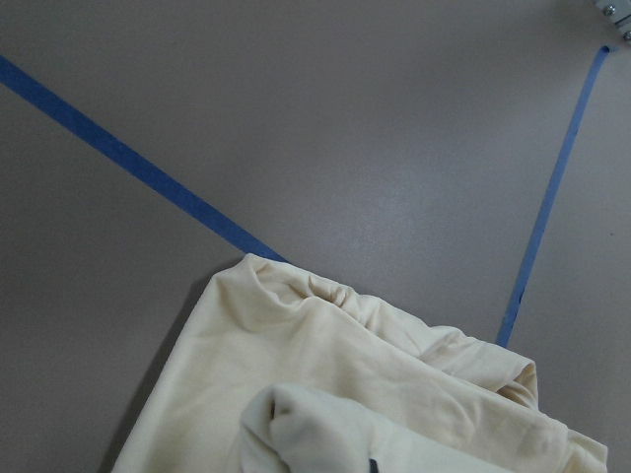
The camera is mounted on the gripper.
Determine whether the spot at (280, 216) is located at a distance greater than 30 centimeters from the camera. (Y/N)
N
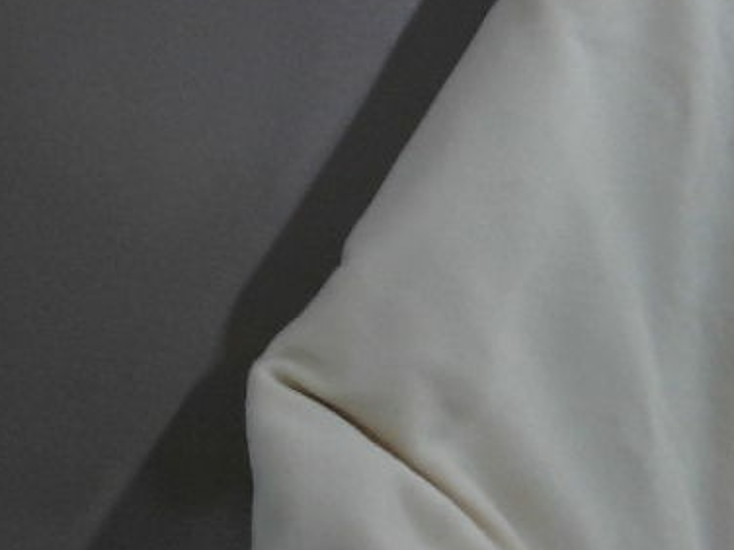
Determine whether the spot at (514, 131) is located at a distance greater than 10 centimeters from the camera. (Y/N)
Y
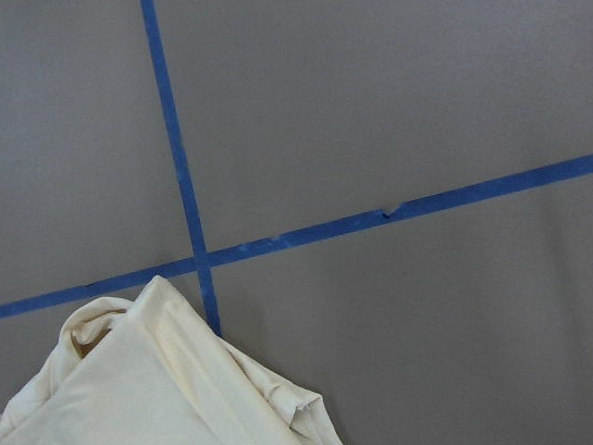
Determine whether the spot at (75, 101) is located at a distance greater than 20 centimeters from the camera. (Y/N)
Y
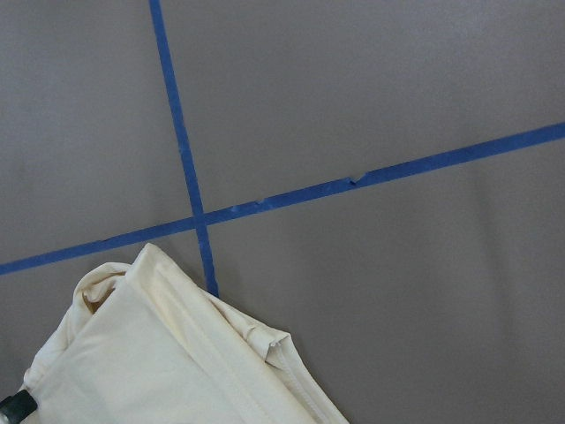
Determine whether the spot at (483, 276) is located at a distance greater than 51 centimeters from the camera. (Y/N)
N
